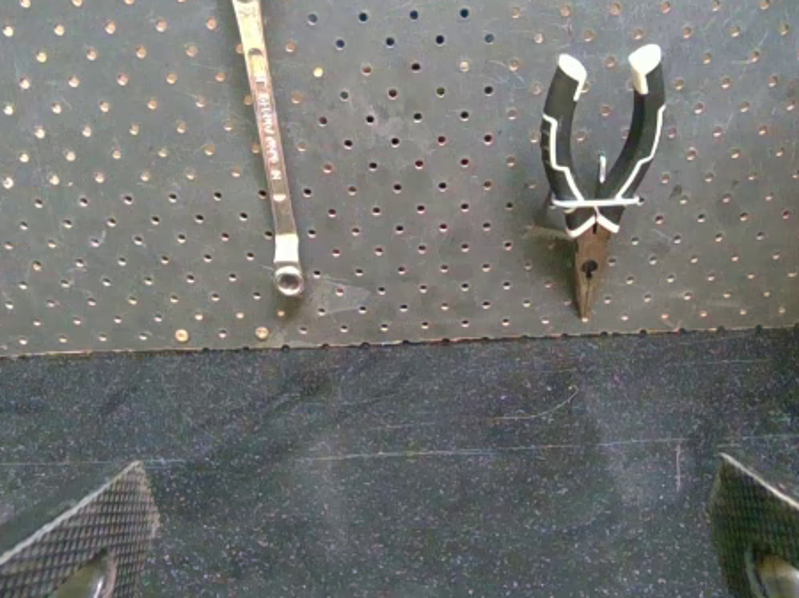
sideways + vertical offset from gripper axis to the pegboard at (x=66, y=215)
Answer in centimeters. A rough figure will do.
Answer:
You'd move 22 cm left and 4 cm down.
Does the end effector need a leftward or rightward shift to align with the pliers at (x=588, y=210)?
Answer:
I'd say right.
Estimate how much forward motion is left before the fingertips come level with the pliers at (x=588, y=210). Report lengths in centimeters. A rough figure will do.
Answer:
23 cm.
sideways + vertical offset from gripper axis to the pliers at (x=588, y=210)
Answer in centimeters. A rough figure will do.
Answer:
Shift 8 cm right and 3 cm down.
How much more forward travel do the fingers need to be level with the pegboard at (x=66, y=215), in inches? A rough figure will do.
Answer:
Looks like 9 in.
